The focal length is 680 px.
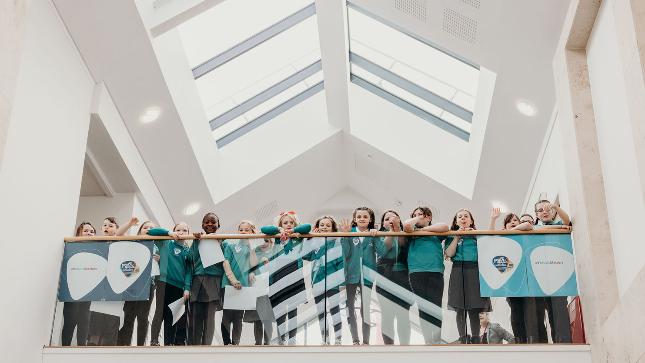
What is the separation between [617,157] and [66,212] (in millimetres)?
6204

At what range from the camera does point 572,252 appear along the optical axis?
7256 mm

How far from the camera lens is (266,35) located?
1168cm

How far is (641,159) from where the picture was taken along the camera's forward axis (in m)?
5.27

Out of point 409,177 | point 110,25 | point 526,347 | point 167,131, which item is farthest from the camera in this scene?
point 409,177

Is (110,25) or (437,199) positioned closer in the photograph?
(110,25)

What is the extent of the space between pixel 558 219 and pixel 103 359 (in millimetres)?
6148

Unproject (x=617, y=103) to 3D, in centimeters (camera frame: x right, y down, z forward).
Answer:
(282, -74, 650)

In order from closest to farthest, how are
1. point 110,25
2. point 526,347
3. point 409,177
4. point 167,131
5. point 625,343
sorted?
point 625,343 → point 526,347 → point 110,25 → point 167,131 → point 409,177

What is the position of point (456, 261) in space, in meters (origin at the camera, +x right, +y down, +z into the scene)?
(1.40, 0.83, 7.09)

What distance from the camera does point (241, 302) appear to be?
7.10 meters

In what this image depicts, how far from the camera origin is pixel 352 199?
16224 millimetres

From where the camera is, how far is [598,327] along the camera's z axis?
255 inches

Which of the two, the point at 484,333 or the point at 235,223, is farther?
the point at 235,223

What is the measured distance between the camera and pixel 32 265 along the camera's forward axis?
7112mm

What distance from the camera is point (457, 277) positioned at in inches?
276

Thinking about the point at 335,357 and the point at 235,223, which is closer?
the point at 335,357

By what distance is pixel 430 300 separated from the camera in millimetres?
6851

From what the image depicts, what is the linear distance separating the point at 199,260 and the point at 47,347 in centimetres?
185

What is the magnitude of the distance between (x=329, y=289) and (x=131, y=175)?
4.64 metres

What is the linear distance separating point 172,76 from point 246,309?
4.57 metres

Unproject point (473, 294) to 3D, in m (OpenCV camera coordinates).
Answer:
(1.54, 1.15, 6.92)

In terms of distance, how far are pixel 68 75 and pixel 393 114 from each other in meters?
6.72
